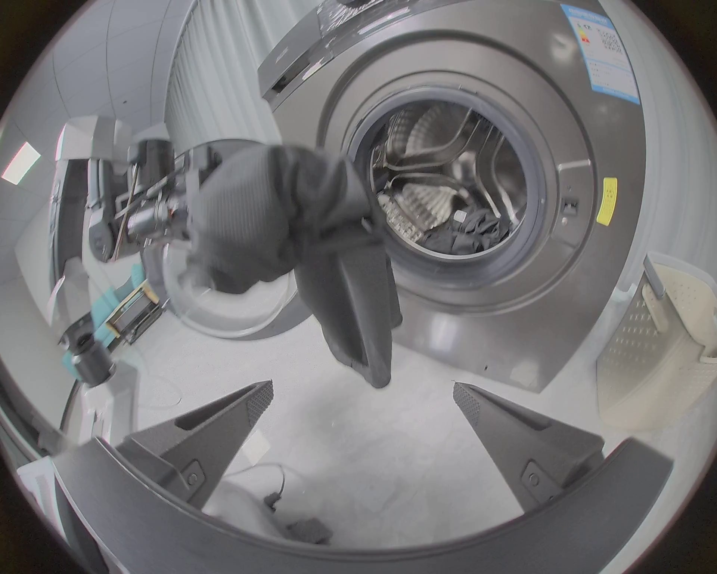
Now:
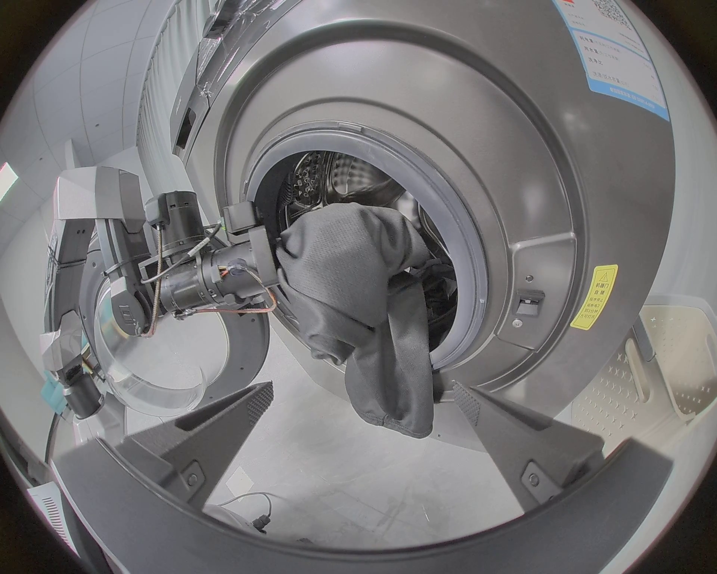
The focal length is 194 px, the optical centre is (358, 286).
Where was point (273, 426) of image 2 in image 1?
[318, 373]
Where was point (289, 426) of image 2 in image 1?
[334, 373]
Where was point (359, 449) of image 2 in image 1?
[406, 391]
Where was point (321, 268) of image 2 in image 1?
moved
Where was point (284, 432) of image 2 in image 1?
[329, 378]
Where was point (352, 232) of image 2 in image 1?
moved
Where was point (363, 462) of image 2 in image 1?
[410, 403]
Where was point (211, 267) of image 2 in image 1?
moved
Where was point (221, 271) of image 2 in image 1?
moved
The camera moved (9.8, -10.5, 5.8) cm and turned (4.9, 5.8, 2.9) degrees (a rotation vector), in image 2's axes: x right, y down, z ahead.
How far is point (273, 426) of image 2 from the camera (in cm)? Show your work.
Match in image 1: (318, 373)
Lens distortion: too large to triangulate
Depth ≈ 53.2 cm
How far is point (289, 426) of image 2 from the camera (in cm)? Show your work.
Match in image 1: (334, 373)
Lens distortion: too large to triangulate
Depth ≈ 52.2 cm
